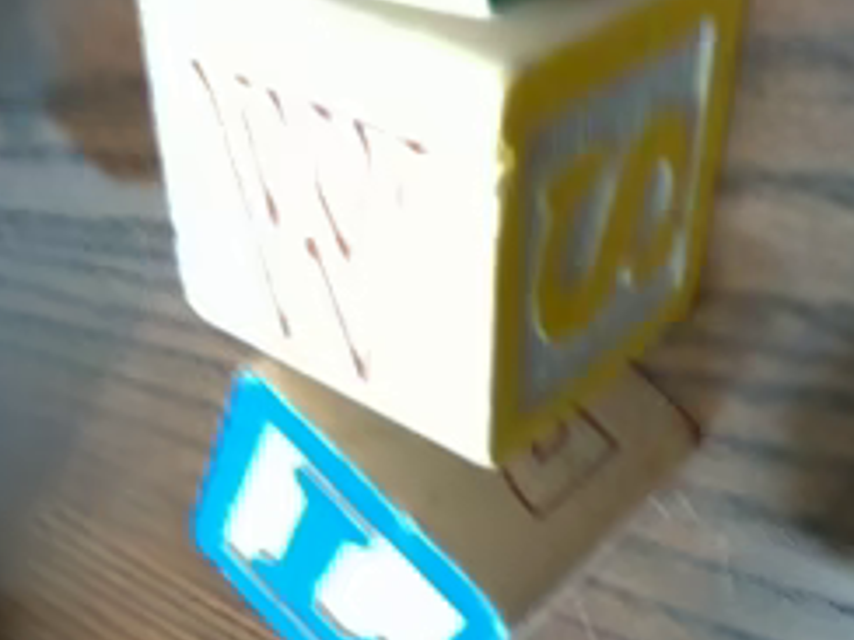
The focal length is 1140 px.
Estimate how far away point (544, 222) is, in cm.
7.2
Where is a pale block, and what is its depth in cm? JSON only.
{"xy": [442, 173], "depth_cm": 6.8}
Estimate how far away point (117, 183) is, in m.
0.144
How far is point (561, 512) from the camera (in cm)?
9.4
